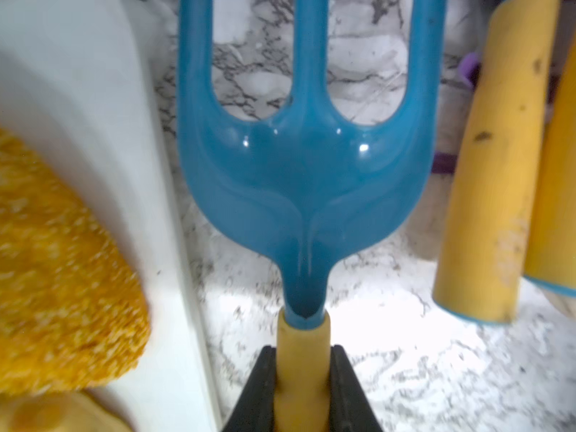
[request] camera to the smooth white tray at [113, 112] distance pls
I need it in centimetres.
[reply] 10.9 centimetres or so.
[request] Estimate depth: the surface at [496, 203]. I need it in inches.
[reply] Depth: 3.0 inches.
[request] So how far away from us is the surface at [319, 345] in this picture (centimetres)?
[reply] It's 7.0 centimetres away.
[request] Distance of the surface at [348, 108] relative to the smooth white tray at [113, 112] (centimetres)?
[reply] Best guess: 10.2 centimetres.
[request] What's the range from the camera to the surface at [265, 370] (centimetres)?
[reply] 7.5 centimetres or so.
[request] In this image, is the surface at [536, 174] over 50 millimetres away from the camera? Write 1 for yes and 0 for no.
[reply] 1
